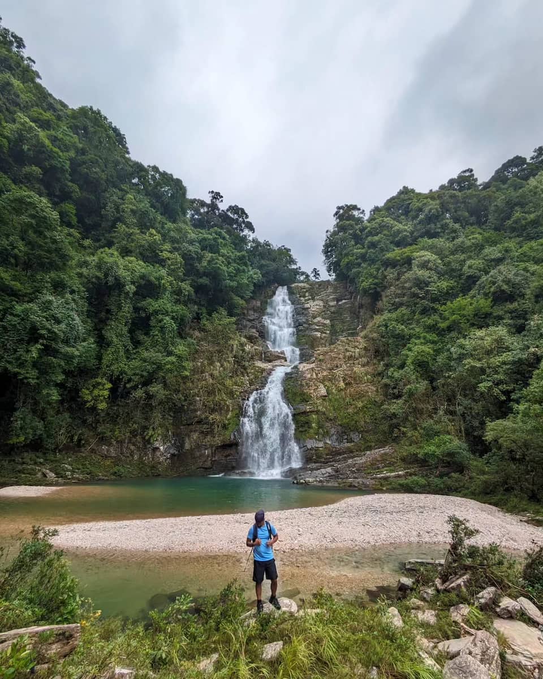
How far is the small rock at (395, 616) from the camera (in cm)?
399.2
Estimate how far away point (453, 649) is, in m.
3.256
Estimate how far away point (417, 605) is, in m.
4.570
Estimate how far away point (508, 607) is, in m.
3.979
